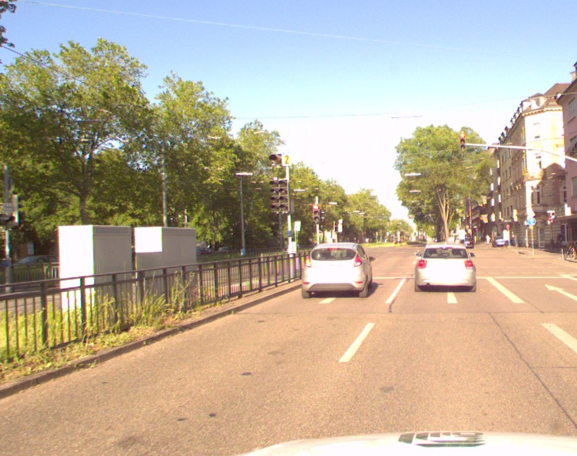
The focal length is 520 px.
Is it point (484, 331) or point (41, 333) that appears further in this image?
point (484, 331)

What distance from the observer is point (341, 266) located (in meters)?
13.4

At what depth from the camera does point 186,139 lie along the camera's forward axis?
5381cm

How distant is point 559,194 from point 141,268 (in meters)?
52.6

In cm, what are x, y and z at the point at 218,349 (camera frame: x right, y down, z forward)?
(-88, 169, 780)

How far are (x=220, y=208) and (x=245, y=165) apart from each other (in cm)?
601

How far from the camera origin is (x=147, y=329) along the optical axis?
8.88 m

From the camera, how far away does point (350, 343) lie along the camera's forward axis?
761cm

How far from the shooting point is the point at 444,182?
72480 mm

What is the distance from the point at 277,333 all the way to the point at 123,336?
214 centimetres

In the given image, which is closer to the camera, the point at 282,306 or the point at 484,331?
the point at 484,331

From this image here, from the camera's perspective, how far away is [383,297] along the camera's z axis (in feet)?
44.0

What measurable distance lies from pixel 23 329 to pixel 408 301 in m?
7.87

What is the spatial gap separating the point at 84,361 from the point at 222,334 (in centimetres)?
233

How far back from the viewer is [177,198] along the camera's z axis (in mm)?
54580

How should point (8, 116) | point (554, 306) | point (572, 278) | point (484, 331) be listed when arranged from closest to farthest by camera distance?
point (484, 331)
point (554, 306)
point (572, 278)
point (8, 116)

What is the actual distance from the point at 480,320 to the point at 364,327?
2226 mm

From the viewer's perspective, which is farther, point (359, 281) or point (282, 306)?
point (359, 281)

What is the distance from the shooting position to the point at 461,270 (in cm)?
1374

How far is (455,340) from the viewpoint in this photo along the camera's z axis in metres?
7.32

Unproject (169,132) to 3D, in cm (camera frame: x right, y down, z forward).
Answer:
(-1042, -888, 5448)

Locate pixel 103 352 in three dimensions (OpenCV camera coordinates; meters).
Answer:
(-2.20, 1.56, 7.47)

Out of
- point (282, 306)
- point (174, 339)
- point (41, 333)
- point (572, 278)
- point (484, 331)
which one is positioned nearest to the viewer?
point (41, 333)
